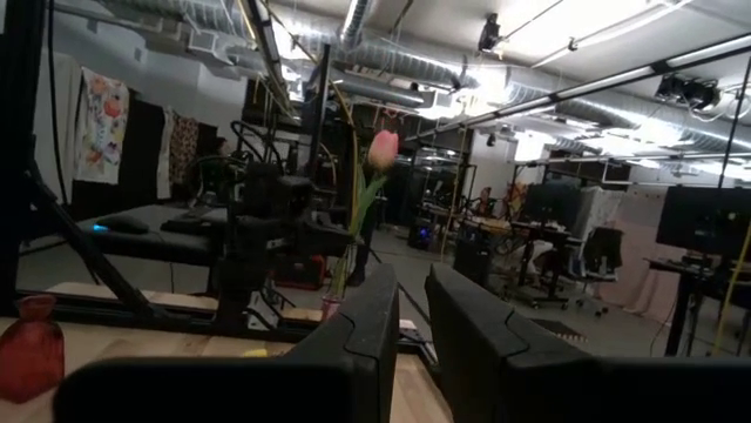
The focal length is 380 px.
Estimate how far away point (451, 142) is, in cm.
585.7
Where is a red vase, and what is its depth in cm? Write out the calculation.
Location: (32, 344)
Opposite edges: (32, 296), (32, 398)
Size in pixels = 398 - 296 = 102 px
Physical size ≈ 11.6 cm
Depth = focal length × physical size / size in pixels = 380 × 11.6 / 102 = 43.2 cm
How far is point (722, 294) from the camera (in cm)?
220.3
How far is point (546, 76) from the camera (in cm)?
468.6
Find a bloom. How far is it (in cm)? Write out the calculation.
Location: (384, 146)
Opposite edges: (377, 169), (389, 131)
Size in pixels = √((389 - 377)² + (169 - 131)²) = 40 px
Physical size ≈ 5.1 cm
Depth = focal length × physical size / size in pixels = 380 × 5.1 / 40 = 48.4 cm
